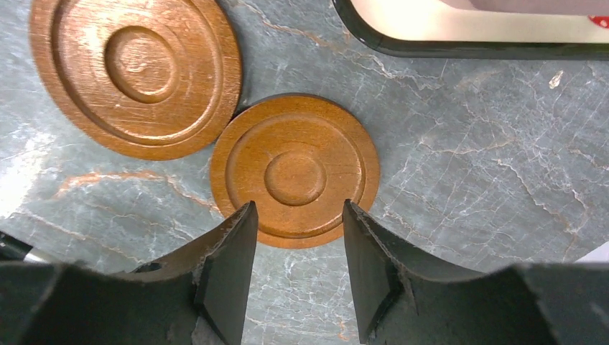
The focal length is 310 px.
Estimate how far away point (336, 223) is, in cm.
21.9
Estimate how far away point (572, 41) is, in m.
0.17
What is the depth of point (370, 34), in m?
0.16
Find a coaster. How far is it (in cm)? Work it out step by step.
Position in the image: (138, 59)
Edge pixels: (42, 80), (240, 80)
Span in the image = 240 - 42 = 198 px
Physical span ≈ 10.8 cm
Depth = focal length × physical span / span in the image = 310 × 10.8 / 198 = 16.9 cm
